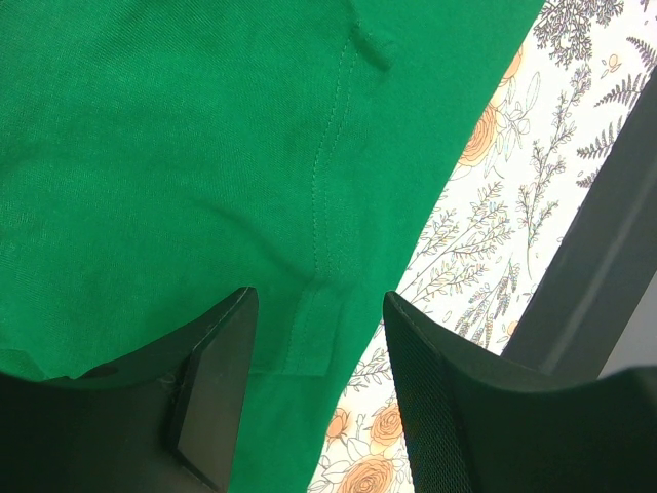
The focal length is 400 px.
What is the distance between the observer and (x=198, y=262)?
0.498 ft

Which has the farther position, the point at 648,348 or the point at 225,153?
the point at 648,348

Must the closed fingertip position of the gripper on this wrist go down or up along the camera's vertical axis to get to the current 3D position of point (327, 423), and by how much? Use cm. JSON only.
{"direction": "down", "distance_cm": 7.4}

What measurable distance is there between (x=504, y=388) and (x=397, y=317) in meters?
0.058

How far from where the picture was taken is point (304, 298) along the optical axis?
0.183 m

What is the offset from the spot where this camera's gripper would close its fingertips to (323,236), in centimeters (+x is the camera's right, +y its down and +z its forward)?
(0.3, -2.4, 3.0)

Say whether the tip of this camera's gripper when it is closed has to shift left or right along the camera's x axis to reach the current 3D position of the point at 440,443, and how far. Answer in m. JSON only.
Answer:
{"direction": "right", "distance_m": 0.024}

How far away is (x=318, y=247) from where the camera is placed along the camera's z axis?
0.587 feet

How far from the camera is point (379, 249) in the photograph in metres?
0.196

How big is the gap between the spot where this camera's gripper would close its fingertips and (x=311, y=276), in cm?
3.2

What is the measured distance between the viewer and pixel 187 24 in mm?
129

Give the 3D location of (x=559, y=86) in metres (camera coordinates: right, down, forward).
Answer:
(0.137, -0.093, 0.227)

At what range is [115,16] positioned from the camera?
11.8 cm

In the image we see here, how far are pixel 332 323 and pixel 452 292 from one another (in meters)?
0.081

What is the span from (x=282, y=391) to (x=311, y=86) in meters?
0.136

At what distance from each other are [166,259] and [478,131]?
0.168m

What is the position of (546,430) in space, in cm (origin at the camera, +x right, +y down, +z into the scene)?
(2.6, 2.1, 4.6)

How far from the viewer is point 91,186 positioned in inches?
5.07

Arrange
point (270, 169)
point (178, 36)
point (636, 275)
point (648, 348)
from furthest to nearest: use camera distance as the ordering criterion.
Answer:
point (648, 348), point (636, 275), point (270, 169), point (178, 36)

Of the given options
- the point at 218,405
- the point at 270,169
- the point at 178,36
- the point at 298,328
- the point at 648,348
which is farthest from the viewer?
the point at 648,348

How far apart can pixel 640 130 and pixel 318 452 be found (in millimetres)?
291

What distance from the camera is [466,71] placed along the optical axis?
19.1 cm

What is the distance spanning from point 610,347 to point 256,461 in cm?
29.8

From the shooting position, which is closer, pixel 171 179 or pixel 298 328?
pixel 171 179

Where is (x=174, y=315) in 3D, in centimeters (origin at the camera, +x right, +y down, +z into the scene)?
(-5.5, 2.5, 15.2)

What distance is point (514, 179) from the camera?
23.1 cm

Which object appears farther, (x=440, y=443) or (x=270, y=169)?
(x=270, y=169)
